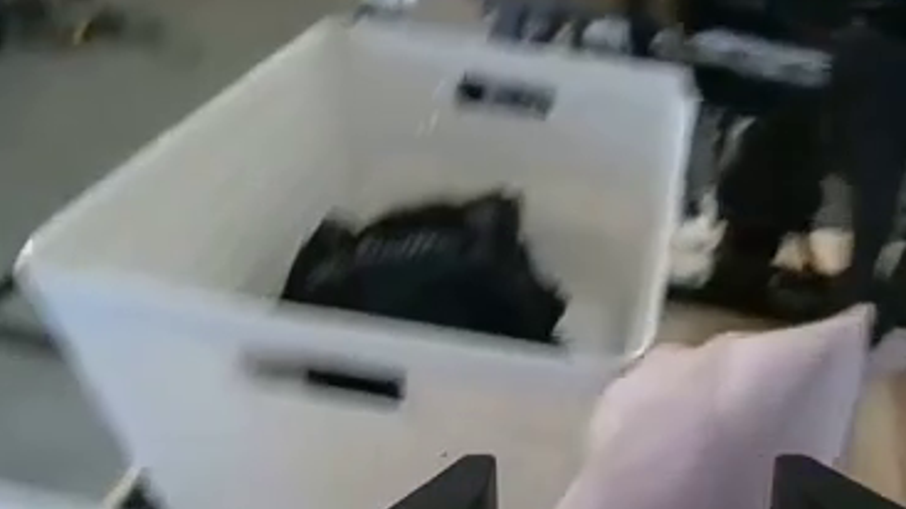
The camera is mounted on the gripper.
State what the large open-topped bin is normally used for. Storing or carrying things
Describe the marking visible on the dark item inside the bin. Faint pale streaks
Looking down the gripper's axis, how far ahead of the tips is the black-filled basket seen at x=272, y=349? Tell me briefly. Still 26.6 cm.
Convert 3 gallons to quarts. 12 quarts
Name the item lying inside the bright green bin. The bin is white, not green; a black item lies inside
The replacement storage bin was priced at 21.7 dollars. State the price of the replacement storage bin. The replacement storage bin was priced at 21.7 dollars.
